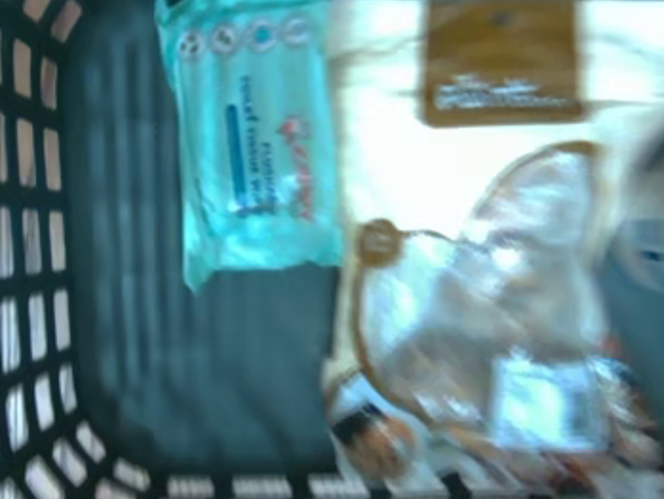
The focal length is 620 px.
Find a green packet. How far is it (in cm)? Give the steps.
Position in the image: (244, 42)
Edge pixels: (178, 141), (332, 130)
Size in the image = √((332 - 178)² + (141 - 130)²) = 154 px
Actual size ≈ 6.7 cm
Depth = focal length × actual size / size in the image = 620 × 6.7 / 154 = 27.0 cm
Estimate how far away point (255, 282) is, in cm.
30.1
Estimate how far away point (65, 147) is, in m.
0.279
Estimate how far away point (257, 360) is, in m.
0.306
